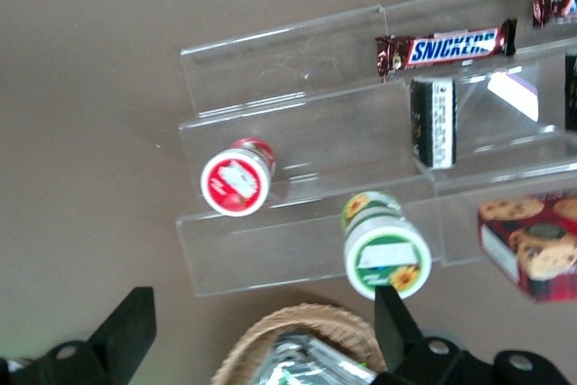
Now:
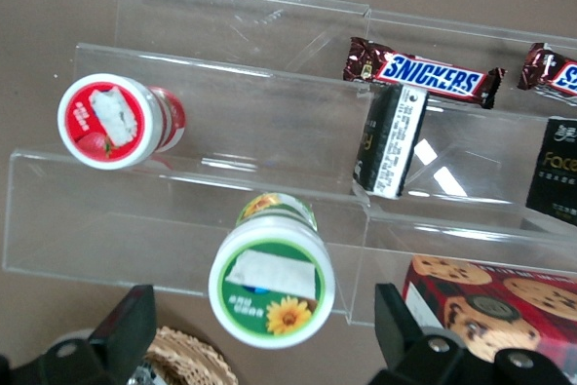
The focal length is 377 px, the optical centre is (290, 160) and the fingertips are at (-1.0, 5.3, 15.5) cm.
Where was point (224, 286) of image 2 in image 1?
[358, 271]
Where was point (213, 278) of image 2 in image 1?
[351, 269]
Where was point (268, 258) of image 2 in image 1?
[380, 247]
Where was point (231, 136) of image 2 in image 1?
[310, 154]
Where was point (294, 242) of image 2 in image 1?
[392, 233]
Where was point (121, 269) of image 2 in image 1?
[272, 275]
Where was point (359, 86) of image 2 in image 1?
[395, 82]
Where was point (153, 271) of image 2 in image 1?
[294, 270]
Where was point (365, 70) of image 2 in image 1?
[396, 61]
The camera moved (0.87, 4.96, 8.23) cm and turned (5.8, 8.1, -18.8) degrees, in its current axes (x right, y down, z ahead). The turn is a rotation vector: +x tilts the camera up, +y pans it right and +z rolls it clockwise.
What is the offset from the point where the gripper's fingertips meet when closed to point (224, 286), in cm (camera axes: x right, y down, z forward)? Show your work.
Same point in image 1: (358, 271)
Lens distortion: small
Without the rotation = (358, 271) rotated by (-5.8, -8.1, 18.8) degrees = (260, 320)
Disparity in x = 260 - 224 = 36 px
Pixels from centre = 260 - 290 = -30 px
Depth = (focal length * move right - pixels from centre * move ahead) / disparity = (377 * 0.87 - (-30) * 8.23) / 36 = (327.99 - (-246.9)) / 36 = 574.89 / 36 = 16.0 cm
Right of the camera = (x - centre x) * depth / focal length = (224 - 290) * 16.0 / 377 = -2.8 cm
Down from the camera = (y - centre y) * depth / focal length = (286 - 160) * 16.0 / 377 = 5.3 cm
From the fingertips = (right, down, depth) - fingertips = (-2.8, 5.3, 16.0) - (-1.0, 5.3, 15.5) = (-1.8, 0.0, 0.5) cm
Between the fingers? yes
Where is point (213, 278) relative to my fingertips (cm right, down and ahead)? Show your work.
Same point in image 1: (351, 269)
Lens distortion: small
Without the rotation = (351, 269) rotated by (-5.8, -8.1, 18.8) degrees = (254, 316)
Disparity in x = 254 - 213 = 41 px
Pixels from centre = 254 - 290 = -36 px
Depth = (focal length * move right - pixels from centre * move ahead) / disparity = (377 * 0.87 - (-36) * 8.23) / 41 = (327.99 - (-296.28)) / 41 = 624.27 / 41 = 15.2 cm
Right of the camera = (x - centre x) * depth / focal length = (213 - 290) * 15.2 / 377 = -3.1 cm
Down from the camera = (y - centre y) * depth / focal length = (278 - 160) * 15.2 / 377 = 4.8 cm
From the fingertips = (right, down, depth) - fingertips = (-3.1, 4.8, 15.2) - (-1.0, 5.3, 15.5) = (-2.1, -0.5, -0.3) cm
Between the fingers? maybe
